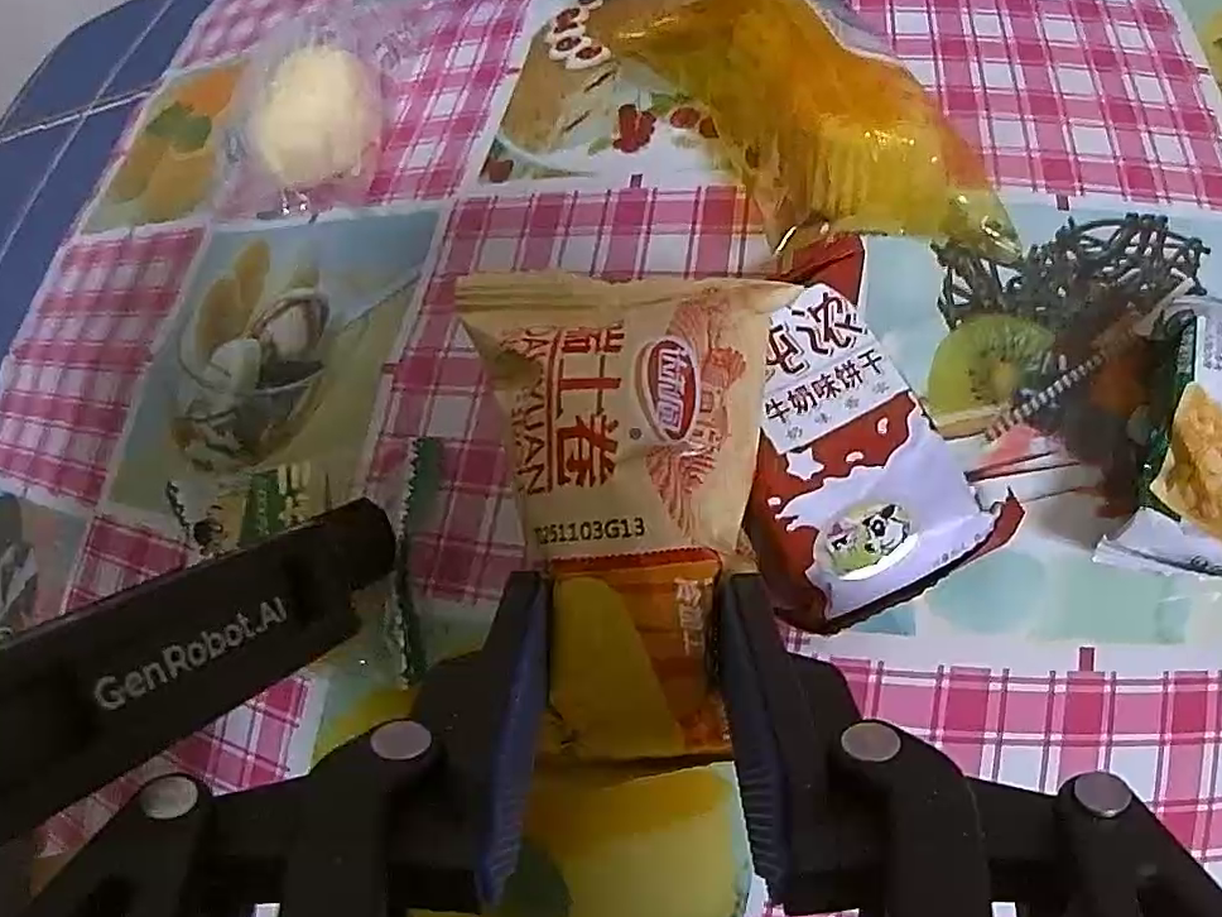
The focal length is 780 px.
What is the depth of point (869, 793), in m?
0.069
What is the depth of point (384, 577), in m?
0.182
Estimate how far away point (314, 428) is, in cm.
22.0
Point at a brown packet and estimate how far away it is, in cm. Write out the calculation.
Pixel: (628, 390)
Endpoints: (603, 762), (623, 281)
Span in the image = sqrt((623 - 603)^2 + (762 - 281)^2) = 481 px
Real span ≈ 8.0 cm
Depth = focal length * real span / span in the image = 780 * 8.0 / 481 = 13.0 cm
